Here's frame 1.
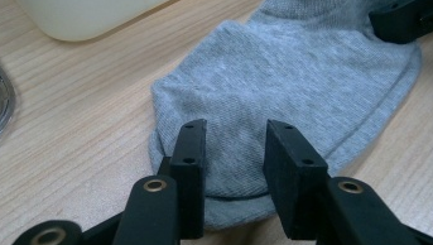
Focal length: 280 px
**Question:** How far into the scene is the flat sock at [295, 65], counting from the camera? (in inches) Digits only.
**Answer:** 5.3

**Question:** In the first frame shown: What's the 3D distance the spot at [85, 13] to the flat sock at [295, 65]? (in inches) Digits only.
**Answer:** 4.4

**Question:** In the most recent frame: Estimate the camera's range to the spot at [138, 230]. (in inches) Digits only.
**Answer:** 2.1

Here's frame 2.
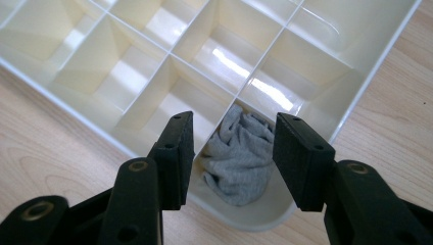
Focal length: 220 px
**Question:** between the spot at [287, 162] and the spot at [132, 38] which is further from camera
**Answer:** spot at [132, 38]

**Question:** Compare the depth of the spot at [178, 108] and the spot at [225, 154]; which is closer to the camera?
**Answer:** spot at [225, 154]

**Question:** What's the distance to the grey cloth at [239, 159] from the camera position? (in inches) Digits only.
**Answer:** 6.5

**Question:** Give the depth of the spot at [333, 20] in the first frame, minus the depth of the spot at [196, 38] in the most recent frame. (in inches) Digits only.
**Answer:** -1.4

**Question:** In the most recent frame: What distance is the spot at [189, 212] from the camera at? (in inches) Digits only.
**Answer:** 7.5

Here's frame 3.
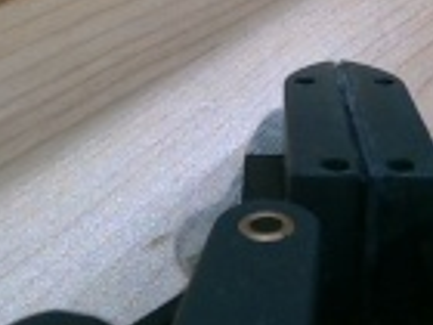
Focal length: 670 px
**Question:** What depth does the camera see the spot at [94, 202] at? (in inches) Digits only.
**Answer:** 5.0

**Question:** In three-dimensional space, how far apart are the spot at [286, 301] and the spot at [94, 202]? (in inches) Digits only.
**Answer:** 2.8

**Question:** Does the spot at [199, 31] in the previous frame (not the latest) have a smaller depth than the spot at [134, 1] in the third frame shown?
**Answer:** No

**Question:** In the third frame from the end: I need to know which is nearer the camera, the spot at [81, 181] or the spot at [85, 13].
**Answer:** spot at [81, 181]

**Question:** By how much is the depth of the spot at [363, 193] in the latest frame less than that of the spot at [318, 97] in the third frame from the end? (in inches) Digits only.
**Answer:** 1.6

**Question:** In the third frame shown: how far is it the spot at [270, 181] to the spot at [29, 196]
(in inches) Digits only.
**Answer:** 2.2

